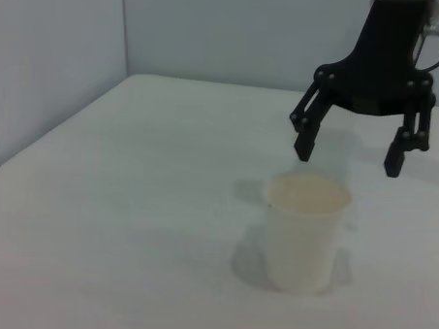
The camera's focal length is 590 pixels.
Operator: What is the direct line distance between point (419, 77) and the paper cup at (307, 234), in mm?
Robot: About 147mm, straight-line.
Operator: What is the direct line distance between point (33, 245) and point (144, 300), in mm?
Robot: About 127mm, straight-line.
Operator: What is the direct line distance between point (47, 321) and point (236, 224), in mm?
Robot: About 208mm, straight-line.
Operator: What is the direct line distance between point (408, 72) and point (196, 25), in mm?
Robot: About 518mm, straight-line.
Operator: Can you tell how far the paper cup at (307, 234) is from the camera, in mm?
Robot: Around 442mm.
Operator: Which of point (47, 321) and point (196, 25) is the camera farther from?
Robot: Point (196, 25), I'd say.
